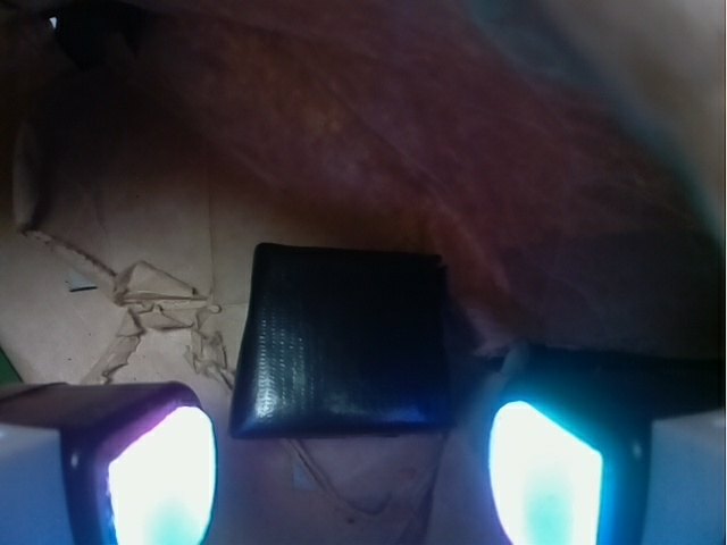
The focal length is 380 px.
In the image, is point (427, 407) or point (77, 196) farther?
point (77, 196)

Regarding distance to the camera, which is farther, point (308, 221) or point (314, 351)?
point (308, 221)

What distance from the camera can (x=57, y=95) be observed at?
0.369 ft

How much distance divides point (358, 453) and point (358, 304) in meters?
0.044

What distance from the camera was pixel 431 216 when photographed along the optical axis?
11.4cm

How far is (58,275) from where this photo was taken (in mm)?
101

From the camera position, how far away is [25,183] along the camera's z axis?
0.334ft

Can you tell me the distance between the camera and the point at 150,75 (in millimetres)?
118

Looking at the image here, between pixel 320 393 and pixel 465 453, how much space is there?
0.050m

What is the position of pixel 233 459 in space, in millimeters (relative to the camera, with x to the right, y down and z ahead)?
(-30, 48, 98)

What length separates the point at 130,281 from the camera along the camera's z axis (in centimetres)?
10.4

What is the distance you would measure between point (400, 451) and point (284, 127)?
0.337 ft

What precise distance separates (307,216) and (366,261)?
0.116 feet

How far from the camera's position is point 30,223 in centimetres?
10.1

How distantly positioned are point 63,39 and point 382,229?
0.123 metres

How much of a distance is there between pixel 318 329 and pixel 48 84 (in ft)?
0.401

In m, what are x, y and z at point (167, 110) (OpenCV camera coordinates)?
(-0.058, -0.055, 0.120)

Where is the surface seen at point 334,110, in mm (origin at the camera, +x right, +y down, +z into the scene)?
(-3, -51, 114)

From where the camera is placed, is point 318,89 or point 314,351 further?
point 318,89

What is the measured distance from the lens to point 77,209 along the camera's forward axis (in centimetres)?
10.6

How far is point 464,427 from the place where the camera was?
103mm
